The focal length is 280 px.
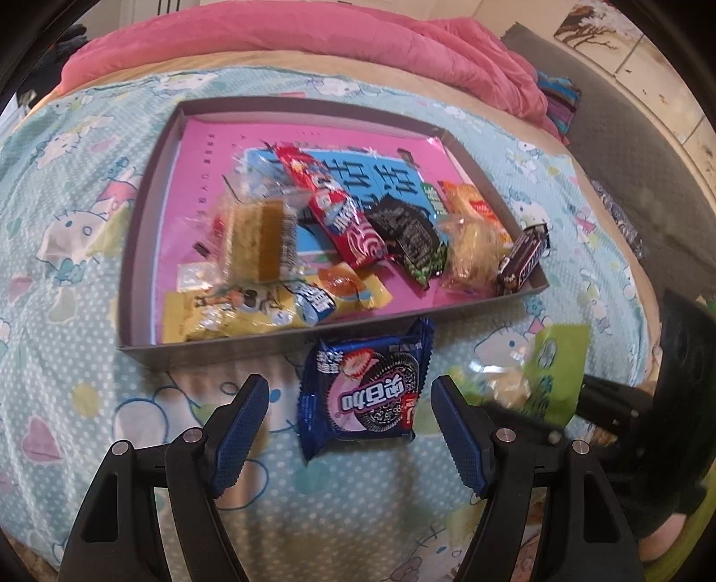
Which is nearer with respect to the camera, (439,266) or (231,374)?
(231,374)

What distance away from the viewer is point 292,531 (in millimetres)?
105

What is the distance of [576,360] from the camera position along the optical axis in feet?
0.399

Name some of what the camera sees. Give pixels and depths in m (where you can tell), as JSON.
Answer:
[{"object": "brown chocolate bar", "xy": [524, 262], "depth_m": 0.188}, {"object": "pink printed floor", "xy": [188, 172], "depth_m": 0.164}, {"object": "crinkly orange-yellow bag", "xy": [465, 198], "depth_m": 0.222}, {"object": "pale blue cartoon-cat bedsheet", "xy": [67, 269]}, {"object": "clear-wrapped tan cake block", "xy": [260, 240]}, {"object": "long red wafer packet", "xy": [334, 204], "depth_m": 0.159}]

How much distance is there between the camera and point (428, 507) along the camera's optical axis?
132 millimetres

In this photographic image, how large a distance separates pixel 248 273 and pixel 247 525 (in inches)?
4.90

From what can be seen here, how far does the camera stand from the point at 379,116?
24.8cm

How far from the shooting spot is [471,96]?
584mm

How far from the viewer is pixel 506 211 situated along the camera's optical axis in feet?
0.775

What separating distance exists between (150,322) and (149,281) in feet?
0.080

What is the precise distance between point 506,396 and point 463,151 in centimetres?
27.4

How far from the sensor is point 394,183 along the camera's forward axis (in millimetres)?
230

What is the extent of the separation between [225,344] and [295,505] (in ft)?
0.291

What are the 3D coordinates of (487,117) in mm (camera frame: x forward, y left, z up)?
(491, -326, 457)

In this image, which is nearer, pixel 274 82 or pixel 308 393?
pixel 308 393

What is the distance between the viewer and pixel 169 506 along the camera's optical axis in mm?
86

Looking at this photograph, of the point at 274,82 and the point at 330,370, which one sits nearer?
the point at 330,370

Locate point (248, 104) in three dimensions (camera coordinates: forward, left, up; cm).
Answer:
(19.5, 9.8, 19.0)
